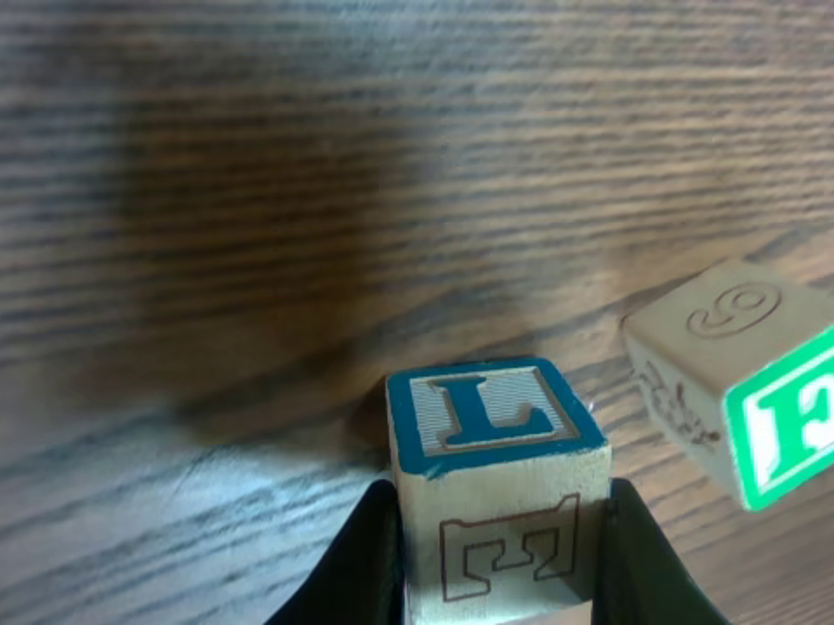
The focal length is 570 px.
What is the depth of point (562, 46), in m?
0.089
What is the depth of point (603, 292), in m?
0.108
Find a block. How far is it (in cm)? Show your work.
Location: (499, 448)
Endpoints: (400, 502), (609, 480)
Apparent size = sqrt((609 - 400)^2 + (502 - 480)^2) = 210 px
Physical size: about 3.0 cm
Distance from the camera = focal length * physical size / apparent size = 570 * 3.0 / 210 = 8.1 cm
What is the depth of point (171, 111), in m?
0.075
